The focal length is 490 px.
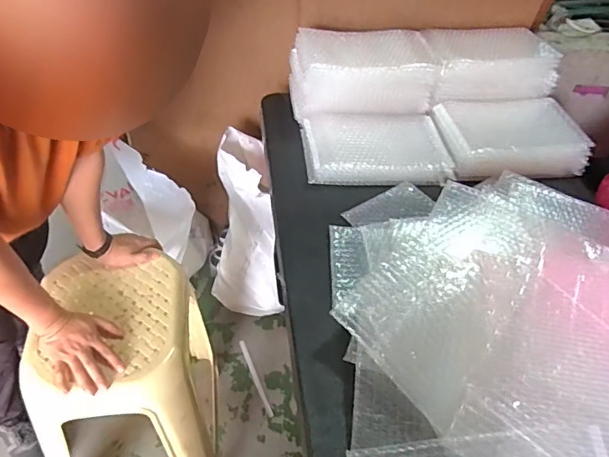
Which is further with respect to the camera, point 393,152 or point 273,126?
point 273,126

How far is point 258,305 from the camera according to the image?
158.5 cm

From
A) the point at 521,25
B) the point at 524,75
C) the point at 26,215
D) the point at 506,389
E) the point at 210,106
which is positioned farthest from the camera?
the point at 210,106

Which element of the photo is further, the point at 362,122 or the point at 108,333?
the point at 362,122

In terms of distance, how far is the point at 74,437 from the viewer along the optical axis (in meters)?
1.278

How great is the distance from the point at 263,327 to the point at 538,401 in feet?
3.670

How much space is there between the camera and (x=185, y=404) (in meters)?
0.946

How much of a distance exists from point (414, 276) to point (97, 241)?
603 mm

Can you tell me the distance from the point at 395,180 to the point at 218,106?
2.072ft

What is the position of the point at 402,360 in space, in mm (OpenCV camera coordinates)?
(131, 175, 648)

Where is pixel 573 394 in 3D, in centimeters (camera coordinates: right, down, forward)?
(31.7, 19.6, 57.5)

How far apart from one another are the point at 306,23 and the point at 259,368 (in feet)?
3.298

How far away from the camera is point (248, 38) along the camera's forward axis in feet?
4.136

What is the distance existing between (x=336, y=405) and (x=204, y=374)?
2.903 feet

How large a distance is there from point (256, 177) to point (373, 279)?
25.49 inches

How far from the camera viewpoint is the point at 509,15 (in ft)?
4.036

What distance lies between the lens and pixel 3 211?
0.705 meters

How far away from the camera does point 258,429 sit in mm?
1390

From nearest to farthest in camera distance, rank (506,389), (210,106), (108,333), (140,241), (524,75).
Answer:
(506,389) → (108,333) → (140,241) → (524,75) → (210,106)

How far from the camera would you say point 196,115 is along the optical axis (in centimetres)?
143.2

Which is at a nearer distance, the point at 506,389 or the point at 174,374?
the point at 506,389

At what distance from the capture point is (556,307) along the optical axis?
1.977 feet

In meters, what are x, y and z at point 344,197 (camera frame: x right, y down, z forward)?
(0.082, -0.063, 1.003)
